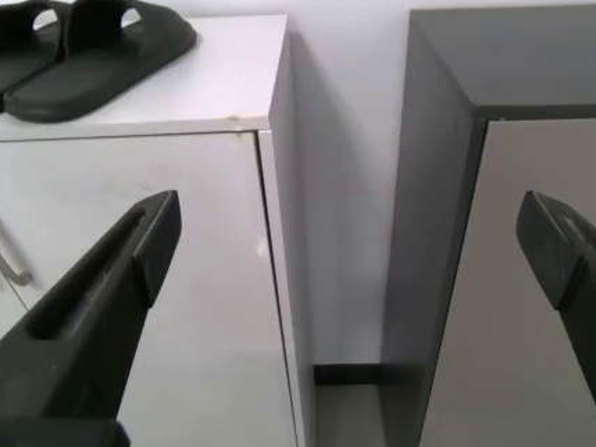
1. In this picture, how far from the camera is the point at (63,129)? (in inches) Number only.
15.7
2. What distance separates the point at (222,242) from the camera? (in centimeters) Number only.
48.6
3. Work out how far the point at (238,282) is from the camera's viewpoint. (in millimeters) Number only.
530
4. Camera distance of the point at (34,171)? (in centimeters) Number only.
43.0
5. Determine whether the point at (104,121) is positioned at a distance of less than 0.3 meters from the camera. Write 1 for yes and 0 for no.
0
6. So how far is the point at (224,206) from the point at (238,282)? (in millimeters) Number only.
114
